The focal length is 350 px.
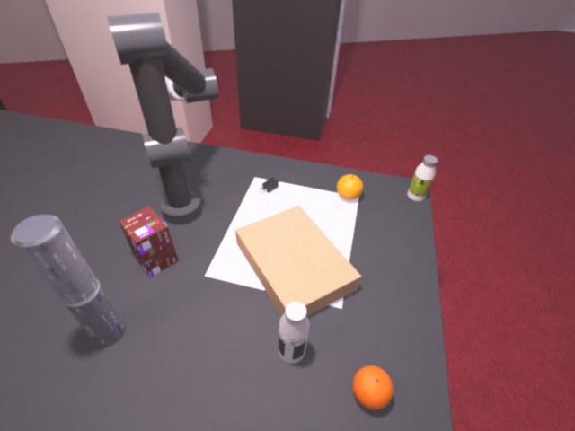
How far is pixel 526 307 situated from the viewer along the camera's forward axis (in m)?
1.439

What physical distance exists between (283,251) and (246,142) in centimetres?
164.8

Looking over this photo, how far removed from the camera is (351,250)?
0.752 metres

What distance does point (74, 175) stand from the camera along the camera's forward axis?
894 millimetres

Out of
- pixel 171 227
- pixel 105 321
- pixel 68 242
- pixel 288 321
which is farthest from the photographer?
pixel 171 227

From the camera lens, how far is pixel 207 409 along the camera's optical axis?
20.58 inches

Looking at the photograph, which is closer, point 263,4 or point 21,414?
point 21,414

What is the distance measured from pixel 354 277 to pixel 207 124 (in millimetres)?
1852

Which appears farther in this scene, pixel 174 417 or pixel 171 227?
pixel 171 227

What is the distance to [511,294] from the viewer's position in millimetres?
1483

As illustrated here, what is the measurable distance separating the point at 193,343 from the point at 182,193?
318mm

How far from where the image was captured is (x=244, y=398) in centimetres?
53.6

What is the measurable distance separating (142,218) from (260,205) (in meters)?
0.284

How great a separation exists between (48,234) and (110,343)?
263mm

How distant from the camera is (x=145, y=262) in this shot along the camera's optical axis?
65.0cm

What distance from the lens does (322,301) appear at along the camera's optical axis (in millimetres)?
626

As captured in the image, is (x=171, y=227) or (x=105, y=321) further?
(x=171, y=227)

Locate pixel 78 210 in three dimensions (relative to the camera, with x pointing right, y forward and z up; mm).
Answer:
(-488, 806, 12)

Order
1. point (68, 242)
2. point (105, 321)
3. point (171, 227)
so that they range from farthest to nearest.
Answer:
point (171, 227) → point (105, 321) → point (68, 242)

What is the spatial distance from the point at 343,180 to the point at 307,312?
34.7 centimetres

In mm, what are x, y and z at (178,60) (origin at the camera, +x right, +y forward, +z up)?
(-203, 642, 288)

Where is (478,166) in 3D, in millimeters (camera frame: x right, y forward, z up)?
(1176, 2127, 301)

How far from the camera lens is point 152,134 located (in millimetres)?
644
